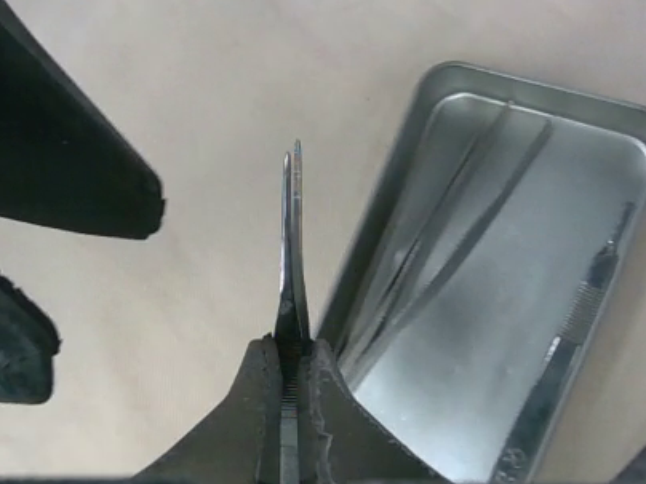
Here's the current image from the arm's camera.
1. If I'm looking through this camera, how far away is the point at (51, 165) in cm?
It's 13.9 cm away.
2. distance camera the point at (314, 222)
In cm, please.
The camera is 29.0 cm from the point at (314, 222).
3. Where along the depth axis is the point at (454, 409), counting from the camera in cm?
About 25.8 cm.
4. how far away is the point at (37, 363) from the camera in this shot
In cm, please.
About 9.2 cm.
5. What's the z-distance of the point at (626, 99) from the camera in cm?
26.0 cm or so.
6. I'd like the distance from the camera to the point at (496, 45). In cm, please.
Close to 27.9 cm.
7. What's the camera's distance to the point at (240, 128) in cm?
30.9 cm, roughly.
